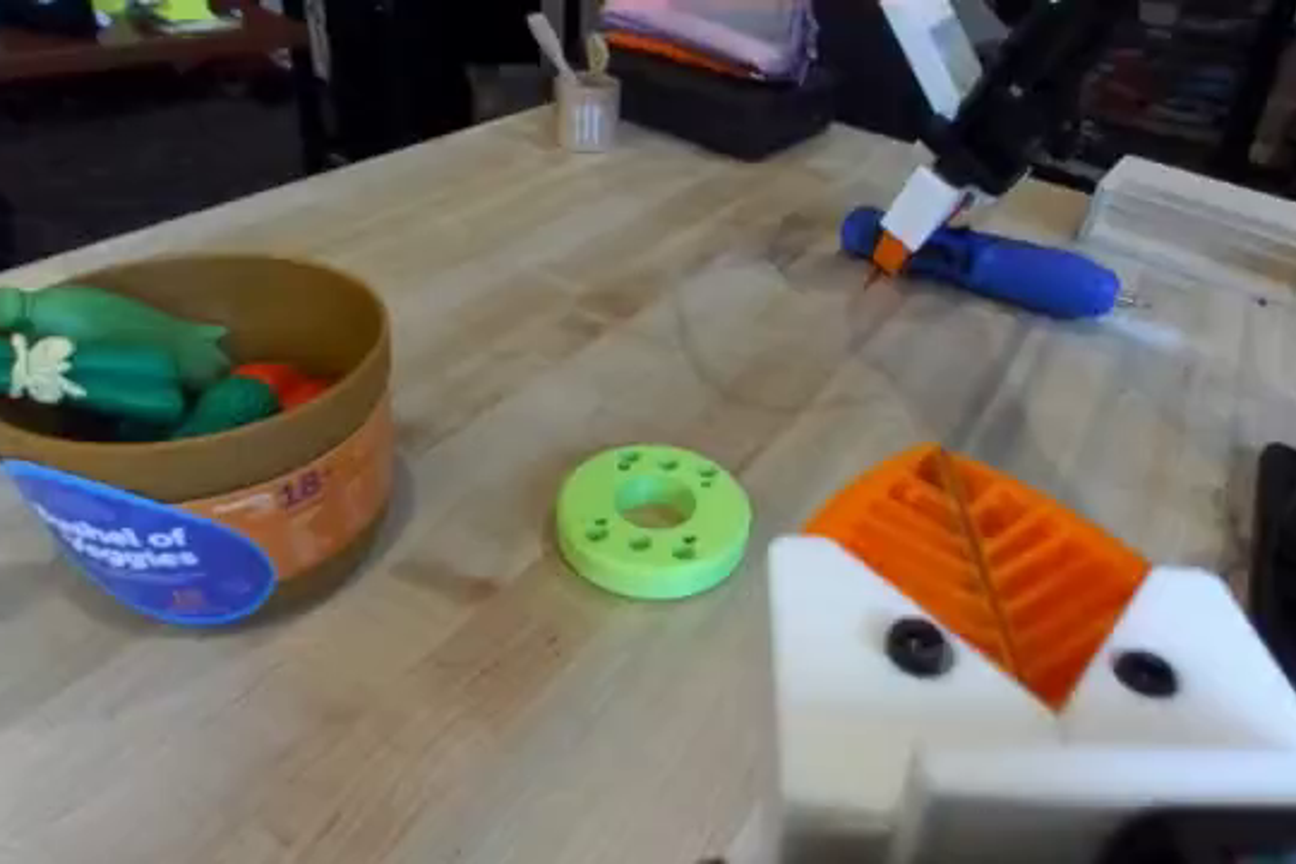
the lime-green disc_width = 0.085 m
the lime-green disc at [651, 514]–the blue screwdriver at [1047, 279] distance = 0.385 m
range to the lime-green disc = 0.410 m
